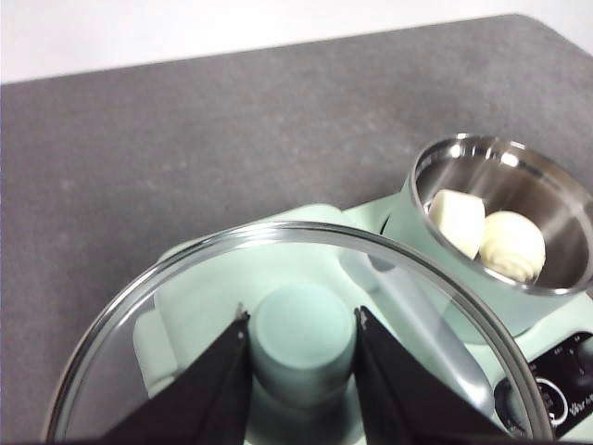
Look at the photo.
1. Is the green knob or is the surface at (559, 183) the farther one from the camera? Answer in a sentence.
Of the green knob and the surface at (559, 183), the camera is farther from the surface at (559, 183).
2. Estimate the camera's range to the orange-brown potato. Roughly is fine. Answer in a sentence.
The camera can't see the orange-brown potato from here.
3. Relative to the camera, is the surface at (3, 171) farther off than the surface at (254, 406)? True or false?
true
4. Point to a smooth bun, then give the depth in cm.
(457, 221), 33 cm
